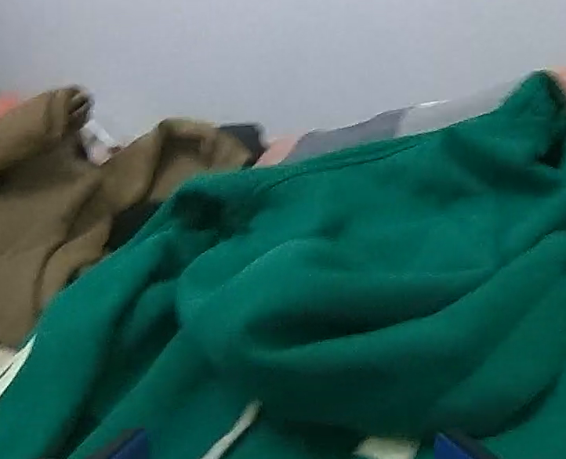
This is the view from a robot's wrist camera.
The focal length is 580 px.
The estimated depth of pixel (128, 110) from the camera is one hundred ninety-seven centimetres.
The estimated depth of pixel (462, 39) from the camera is one hundred fifty-four centimetres.
The estimated depth of pixel (117, 82) from the camera is one hundred ninety-three centimetres.
The estimated depth of pixel (171, 19) from the camera is one hundred seventy-seven centimetres.
The estimated depth of pixel (500, 73) from the camera is one hundred fifty-five centimetres.
